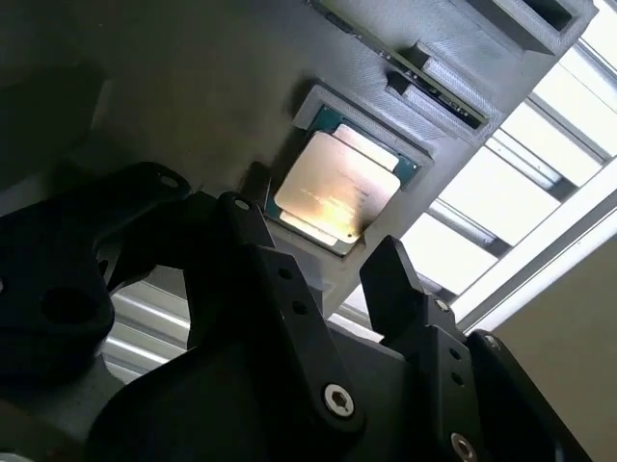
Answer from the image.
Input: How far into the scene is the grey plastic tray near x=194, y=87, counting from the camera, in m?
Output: ~0.149 metres
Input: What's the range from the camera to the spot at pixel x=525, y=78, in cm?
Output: ~14.5 centimetres
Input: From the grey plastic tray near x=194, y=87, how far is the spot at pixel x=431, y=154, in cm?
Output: ~10.1 centimetres
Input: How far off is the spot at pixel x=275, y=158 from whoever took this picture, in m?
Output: ~0.164 metres
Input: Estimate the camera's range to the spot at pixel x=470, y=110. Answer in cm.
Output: ~12.8 centimetres
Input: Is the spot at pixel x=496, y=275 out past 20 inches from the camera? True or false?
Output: False
